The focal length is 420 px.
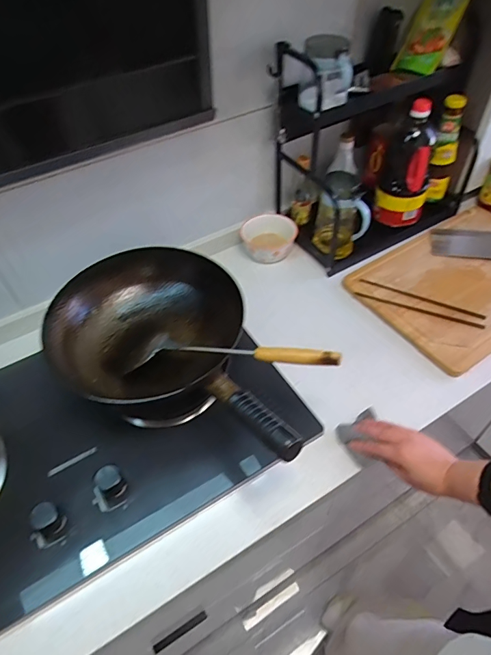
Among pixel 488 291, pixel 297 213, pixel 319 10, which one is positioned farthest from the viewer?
pixel 319 10

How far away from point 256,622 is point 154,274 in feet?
3.342

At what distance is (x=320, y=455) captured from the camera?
2.223ft

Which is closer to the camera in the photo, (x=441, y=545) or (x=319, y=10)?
(x=319, y=10)

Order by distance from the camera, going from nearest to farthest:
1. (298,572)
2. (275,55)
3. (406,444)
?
(406,444) → (275,55) → (298,572)

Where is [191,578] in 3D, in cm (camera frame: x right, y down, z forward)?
(-7.3, 34.2, 57.3)

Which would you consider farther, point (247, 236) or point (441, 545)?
point (441, 545)

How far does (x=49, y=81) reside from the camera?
1095 mm

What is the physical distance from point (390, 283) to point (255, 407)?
1.606ft

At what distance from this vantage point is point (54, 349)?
0.655 m

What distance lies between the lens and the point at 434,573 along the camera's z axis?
126.9 cm

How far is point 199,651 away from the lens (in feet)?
3.574

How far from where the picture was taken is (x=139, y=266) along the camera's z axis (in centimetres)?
74.3

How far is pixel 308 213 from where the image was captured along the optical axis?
38.41 inches

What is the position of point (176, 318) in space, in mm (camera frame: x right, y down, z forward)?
(-125, -17, 764)

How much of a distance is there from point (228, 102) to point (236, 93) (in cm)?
2.4

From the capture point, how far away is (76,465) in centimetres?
67.3

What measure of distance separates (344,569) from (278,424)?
101.5 cm

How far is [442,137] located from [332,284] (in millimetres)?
380

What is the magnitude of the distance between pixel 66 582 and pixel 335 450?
42.7cm

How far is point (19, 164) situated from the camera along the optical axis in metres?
1.218

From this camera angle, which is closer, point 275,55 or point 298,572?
point 275,55

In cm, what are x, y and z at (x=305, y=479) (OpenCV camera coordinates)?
(9.3, 23.7, 65.8)
